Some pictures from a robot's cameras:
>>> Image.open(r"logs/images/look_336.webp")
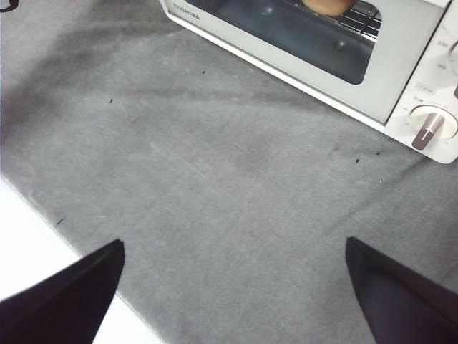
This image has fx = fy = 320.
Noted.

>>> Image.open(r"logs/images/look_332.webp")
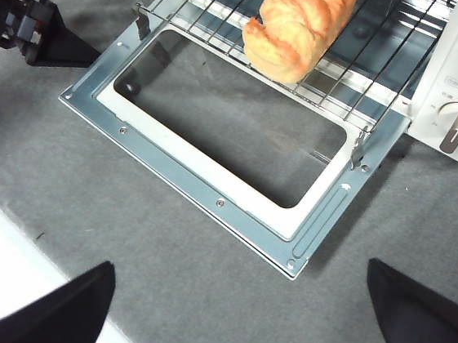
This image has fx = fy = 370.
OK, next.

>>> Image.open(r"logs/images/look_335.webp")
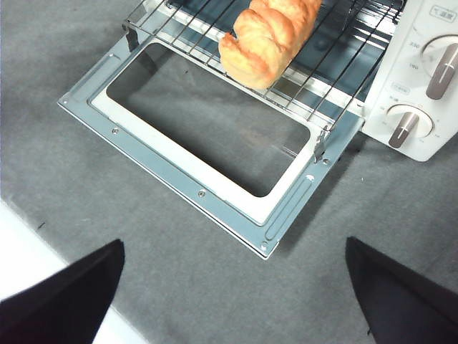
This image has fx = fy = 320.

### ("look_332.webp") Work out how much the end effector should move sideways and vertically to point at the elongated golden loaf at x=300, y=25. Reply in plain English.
Shift 40 millimetres to the right and 81 millimetres up.

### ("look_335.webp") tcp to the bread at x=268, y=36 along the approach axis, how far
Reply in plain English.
180 millimetres forward.

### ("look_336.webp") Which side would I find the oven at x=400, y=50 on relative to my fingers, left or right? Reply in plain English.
Easy: right.

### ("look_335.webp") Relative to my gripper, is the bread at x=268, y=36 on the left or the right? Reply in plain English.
Should be right.

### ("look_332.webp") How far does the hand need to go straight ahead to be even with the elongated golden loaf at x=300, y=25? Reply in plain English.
The elongated golden loaf at x=300, y=25: 173 millimetres.

